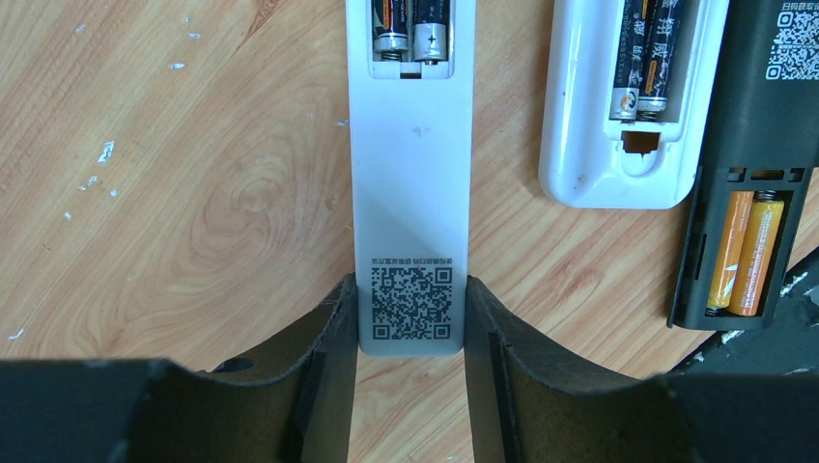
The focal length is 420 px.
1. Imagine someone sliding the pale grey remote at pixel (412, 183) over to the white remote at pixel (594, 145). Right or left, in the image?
right
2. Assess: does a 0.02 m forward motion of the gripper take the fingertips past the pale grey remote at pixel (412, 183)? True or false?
true
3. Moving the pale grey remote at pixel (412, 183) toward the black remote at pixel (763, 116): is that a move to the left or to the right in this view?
right
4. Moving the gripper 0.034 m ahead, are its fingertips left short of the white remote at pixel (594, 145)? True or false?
false
